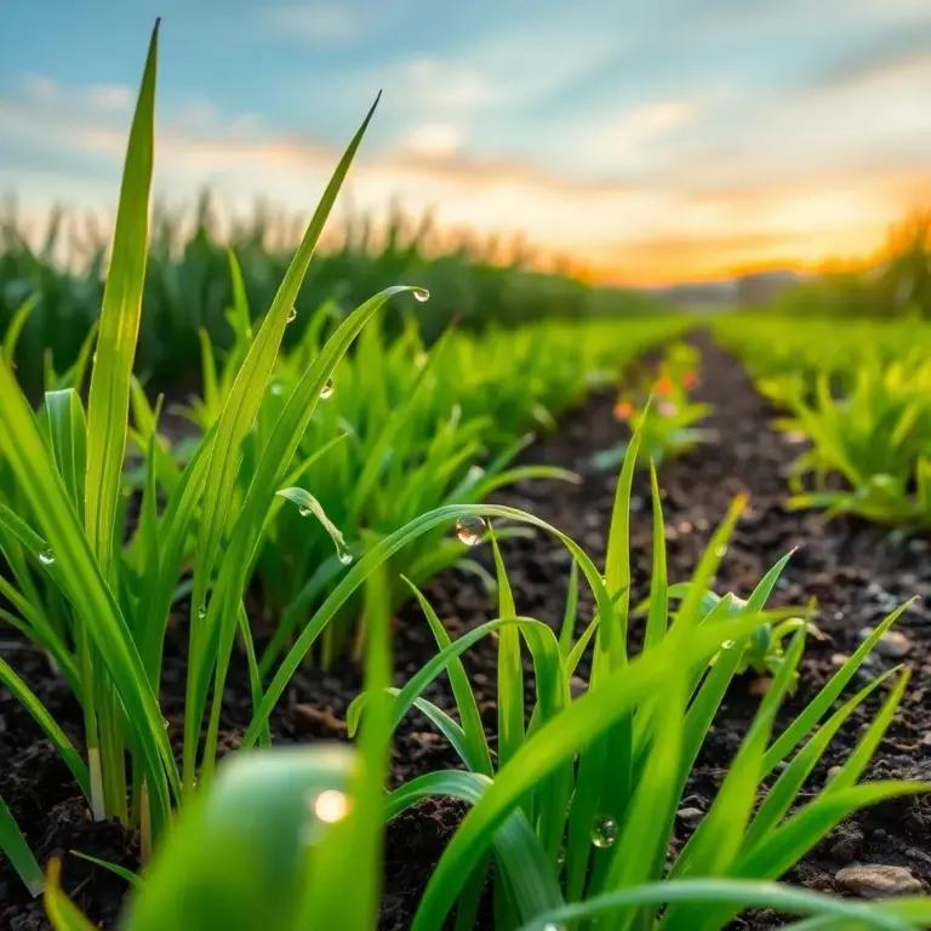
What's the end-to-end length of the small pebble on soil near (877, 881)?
0.9 inches.
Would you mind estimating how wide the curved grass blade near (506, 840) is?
0.3 inches.
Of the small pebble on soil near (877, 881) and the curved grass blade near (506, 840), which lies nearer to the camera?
The curved grass blade.
